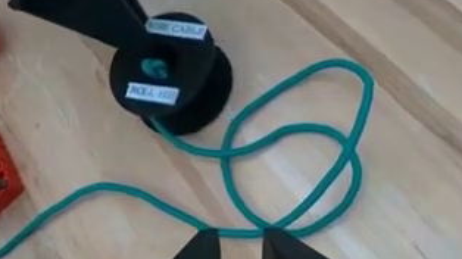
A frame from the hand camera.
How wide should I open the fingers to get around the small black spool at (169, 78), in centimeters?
approximately 6.0 cm
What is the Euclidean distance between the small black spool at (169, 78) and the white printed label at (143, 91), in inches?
approximately 0.7 in
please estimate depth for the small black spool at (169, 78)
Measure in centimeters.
approximately 26.7 cm
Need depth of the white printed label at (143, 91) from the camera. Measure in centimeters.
approximately 26.9 cm
